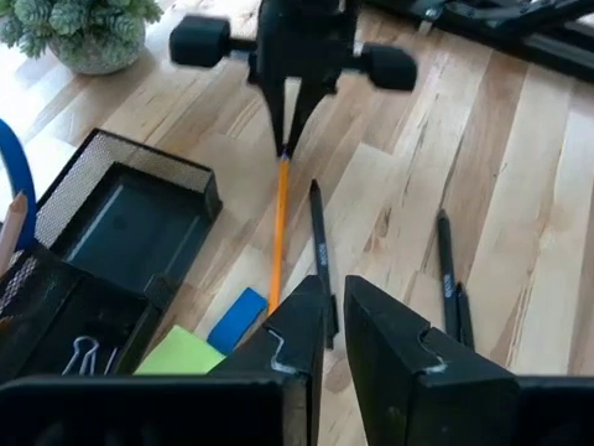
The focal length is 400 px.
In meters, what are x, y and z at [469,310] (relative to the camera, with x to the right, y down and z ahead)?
(0.136, 0.069, 0.312)

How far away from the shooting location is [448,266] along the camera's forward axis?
12.75 inches

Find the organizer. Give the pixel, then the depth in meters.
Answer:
(141, 236), 0.327 meters

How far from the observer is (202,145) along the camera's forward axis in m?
0.37

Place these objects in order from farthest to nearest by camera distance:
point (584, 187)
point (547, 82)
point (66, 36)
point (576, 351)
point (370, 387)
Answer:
1. point (547, 82)
2. point (584, 187)
3. point (66, 36)
4. point (576, 351)
5. point (370, 387)

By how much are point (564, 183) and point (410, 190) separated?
0.505 ft

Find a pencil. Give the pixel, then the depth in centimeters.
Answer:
(11, 242), 19.6 centimeters

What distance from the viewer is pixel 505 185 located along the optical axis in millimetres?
371

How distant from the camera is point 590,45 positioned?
448mm

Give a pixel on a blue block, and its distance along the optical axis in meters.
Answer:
(235, 319), 0.296 meters

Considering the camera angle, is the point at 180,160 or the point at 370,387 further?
the point at 180,160

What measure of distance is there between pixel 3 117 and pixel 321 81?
30.5cm

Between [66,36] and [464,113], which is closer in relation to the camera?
[66,36]

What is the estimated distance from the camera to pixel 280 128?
13.23 inches

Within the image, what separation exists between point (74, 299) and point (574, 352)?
37.6cm

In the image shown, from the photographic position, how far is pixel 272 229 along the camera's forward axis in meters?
0.34

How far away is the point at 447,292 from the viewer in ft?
1.03

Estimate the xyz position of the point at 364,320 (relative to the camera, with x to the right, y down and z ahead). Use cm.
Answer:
(1.4, 2.0, 8.0)

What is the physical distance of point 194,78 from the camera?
1.355 ft

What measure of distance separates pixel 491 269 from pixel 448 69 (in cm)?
23.6
